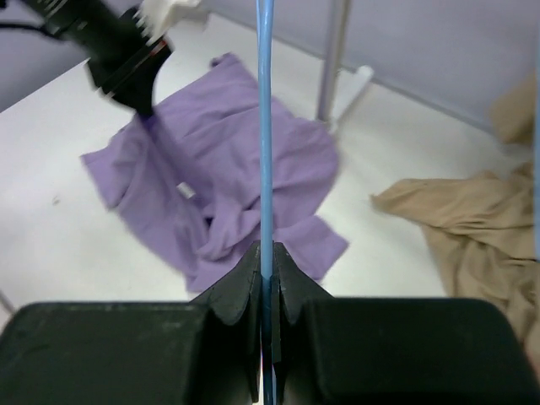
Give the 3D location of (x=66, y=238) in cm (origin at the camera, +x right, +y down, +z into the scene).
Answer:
(-31.0, 5.7, 50.8)

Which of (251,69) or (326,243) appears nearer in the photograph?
(326,243)

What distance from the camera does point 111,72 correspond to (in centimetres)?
36.8

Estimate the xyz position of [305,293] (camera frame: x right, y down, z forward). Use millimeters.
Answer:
(10, 24, 85)

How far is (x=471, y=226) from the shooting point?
44.8 centimetres

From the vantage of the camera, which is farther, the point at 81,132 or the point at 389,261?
the point at 81,132

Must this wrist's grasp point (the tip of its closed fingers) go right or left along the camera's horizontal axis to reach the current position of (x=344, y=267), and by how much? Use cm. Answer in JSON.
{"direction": "right", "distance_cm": 10.9}

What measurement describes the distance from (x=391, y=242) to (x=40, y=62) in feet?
2.586

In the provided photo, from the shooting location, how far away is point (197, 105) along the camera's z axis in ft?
2.126

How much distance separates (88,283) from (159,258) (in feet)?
0.340

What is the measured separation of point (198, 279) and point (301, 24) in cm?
58.0

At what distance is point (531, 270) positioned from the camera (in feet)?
1.264

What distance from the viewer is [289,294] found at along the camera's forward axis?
0.273 feet

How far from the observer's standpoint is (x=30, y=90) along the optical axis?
717 millimetres

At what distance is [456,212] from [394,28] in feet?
1.152

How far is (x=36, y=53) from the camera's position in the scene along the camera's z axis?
69.1 cm

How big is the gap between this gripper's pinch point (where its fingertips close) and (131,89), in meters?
0.342

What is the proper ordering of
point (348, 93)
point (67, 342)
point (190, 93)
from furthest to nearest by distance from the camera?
point (190, 93) > point (348, 93) > point (67, 342)

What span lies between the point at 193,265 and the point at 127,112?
36.9 centimetres

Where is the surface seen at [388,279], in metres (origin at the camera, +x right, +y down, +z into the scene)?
(0.167, 0.108, 0.456)

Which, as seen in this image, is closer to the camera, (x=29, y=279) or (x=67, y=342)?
(x=67, y=342)

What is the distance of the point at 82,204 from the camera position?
21.26 inches

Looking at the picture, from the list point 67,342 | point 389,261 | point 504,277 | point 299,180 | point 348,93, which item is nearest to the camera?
point 67,342

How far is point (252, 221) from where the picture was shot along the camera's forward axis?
0.461m

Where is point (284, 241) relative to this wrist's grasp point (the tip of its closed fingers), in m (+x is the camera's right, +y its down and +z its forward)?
(0.025, 0.037, 0.322)

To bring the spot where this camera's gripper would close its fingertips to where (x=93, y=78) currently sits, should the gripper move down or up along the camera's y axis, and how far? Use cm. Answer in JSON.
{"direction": "up", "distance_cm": 16.3}
